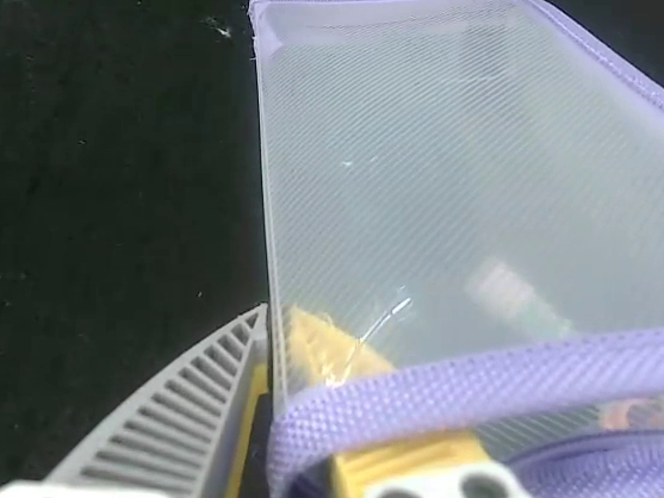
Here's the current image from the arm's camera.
What is the distance between the camera and pixel [168, 452]?
I'd estimate 89mm.

What is the distance between the camera and pixel [570, 307]?
I'd estimate 203mm.

What is the distance between the camera and pixel [78, 279]?
I'd estimate 206mm.

What is the distance between the camera and pixel [106, 143]?
I'd estimate 220mm.

What is the distance between the camera and pixel [175, 198]?
I'd estimate 220mm.

What is the distance between the camera and pixel [624, 145]?
I'd estimate 240mm.

